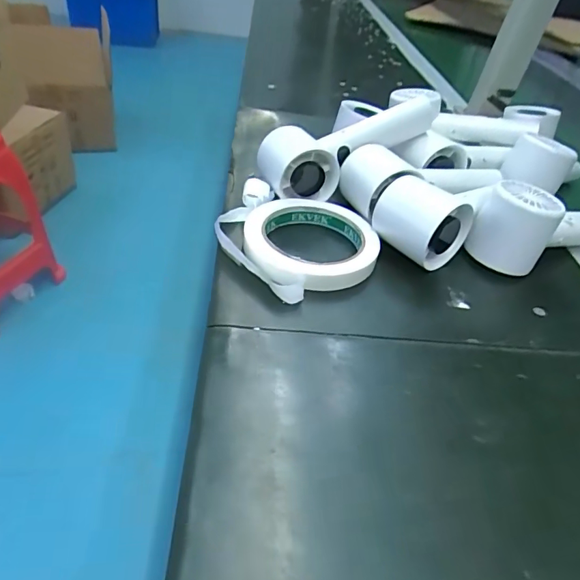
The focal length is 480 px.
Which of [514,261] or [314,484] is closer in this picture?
[314,484]

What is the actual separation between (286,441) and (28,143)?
4.782 ft

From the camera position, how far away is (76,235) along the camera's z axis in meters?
1.761

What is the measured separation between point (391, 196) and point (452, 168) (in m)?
0.110

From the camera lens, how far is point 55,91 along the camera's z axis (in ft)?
5.354

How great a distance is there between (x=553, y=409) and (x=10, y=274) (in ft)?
4.242

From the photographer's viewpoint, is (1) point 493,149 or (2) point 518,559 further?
(1) point 493,149

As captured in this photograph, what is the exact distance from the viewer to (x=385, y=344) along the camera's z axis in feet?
1.024

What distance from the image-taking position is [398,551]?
214mm

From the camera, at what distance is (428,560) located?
21.2 cm

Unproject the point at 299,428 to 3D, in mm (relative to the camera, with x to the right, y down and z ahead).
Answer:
(5, 74, 257)

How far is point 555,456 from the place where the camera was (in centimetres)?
26.0

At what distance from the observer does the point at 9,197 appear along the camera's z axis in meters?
1.232

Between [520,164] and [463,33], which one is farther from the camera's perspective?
[463,33]

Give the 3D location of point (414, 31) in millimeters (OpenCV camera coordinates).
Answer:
(325, -675, 1250)

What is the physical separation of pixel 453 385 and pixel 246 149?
0.347m

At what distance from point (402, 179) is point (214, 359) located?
20.6cm

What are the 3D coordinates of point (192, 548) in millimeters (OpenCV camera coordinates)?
(-42, 111, 205)

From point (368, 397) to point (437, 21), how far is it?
121.6cm

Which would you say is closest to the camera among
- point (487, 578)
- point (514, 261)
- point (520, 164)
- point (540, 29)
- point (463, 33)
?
point (487, 578)

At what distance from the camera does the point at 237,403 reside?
0.263m

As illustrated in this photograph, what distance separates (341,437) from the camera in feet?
0.834

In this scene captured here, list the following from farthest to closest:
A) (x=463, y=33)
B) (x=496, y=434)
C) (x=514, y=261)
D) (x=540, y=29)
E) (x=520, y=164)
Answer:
(x=463, y=33)
(x=540, y=29)
(x=520, y=164)
(x=514, y=261)
(x=496, y=434)
